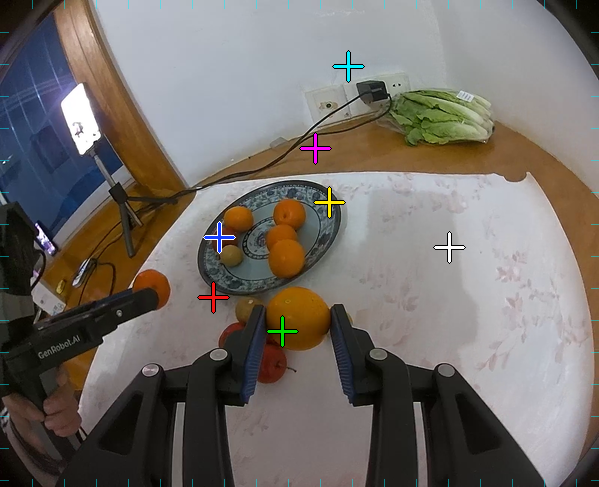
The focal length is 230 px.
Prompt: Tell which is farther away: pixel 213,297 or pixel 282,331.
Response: pixel 213,297

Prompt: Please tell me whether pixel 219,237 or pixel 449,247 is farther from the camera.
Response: pixel 219,237

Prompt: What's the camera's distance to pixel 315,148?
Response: 407 mm

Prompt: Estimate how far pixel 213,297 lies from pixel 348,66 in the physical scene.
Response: 519 mm

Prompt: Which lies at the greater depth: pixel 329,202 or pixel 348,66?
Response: pixel 348,66

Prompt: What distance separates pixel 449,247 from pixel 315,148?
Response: 314 mm

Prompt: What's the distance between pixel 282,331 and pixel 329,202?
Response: 182 mm

